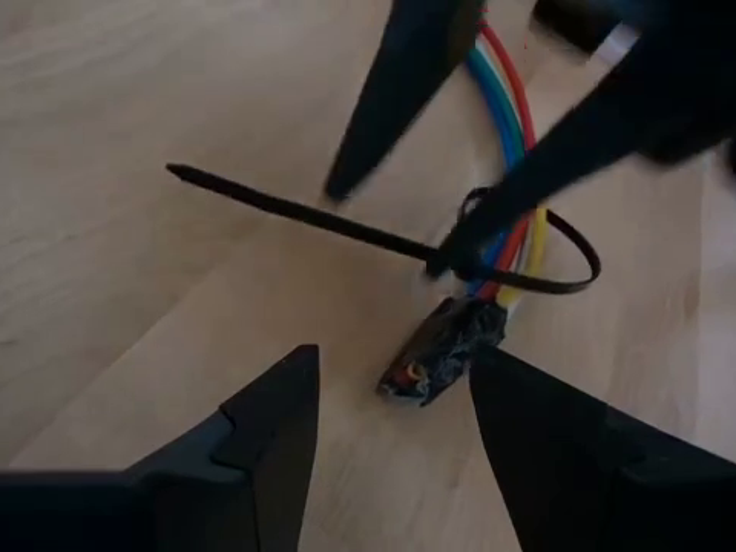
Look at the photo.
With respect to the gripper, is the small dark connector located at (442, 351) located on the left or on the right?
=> right
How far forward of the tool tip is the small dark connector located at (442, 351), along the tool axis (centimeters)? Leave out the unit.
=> 2.4
